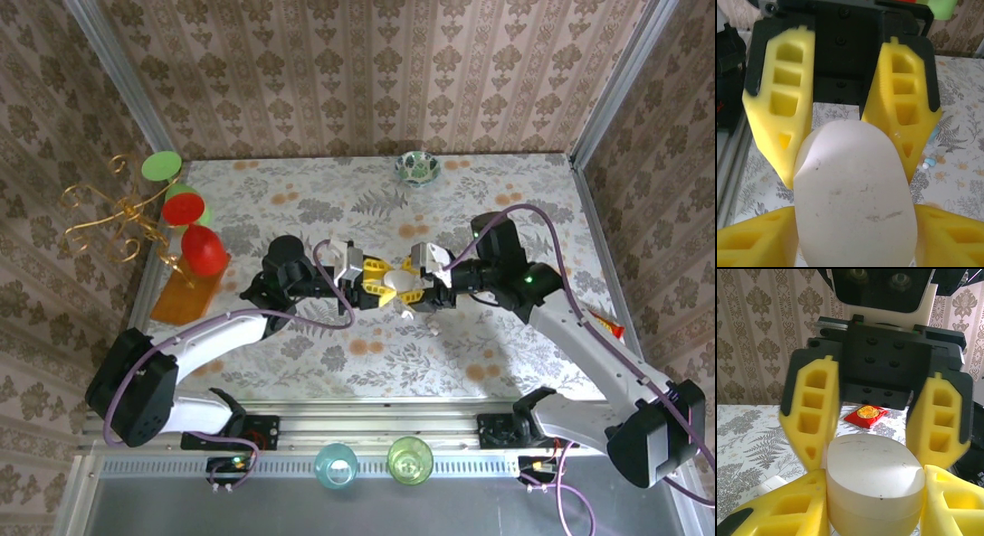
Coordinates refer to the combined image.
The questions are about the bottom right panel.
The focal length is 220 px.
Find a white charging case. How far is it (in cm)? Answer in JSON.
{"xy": [876, 480], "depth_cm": 7.3}
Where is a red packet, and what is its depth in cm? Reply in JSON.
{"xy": [865, 416], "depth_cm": 59.3}
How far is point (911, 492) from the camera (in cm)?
7.2
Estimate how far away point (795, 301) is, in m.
0.593
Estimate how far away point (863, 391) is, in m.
0.164
